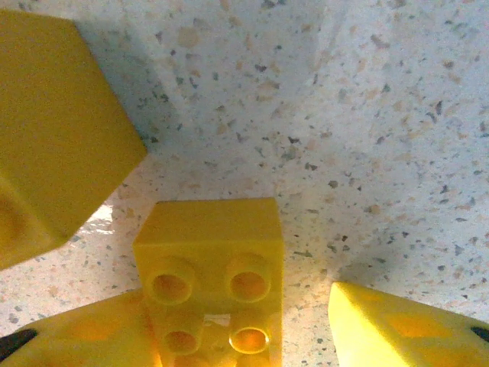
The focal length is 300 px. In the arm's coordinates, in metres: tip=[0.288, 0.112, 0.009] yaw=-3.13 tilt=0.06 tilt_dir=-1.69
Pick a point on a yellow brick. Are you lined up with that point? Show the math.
Yellow brick: pixel (209, 261)
Where the gripper would land: (250, 297)
Gap right in the image ≈ -0.009 m
Gap up in the image ≈ 0.029 m
Image right, in the arm's axes = (cos(yaw), sin(yaw)) = (cos(-3.13), sin(-3.13)) = (-1.000, -0.012)
Image up, in the arm's axes = (-sin(yaw), cos(yaw)) = (0.012, -1.000)
Move = gap right × image right + gap up × image up = -0.009 × (-1.000, -0.012) + 0.029 × (0.012, -1.000) = (0.009, -0.029) m
New position = tip + move = (0.288, 0.112) + (0.009, -0.029) = (0.297, 0.083) m
Length of the move = √(0.009² + (-0.029)²) = 0.030 m
Lined up (within 0.02 m)? 0.030 ≥ 0.02, so no
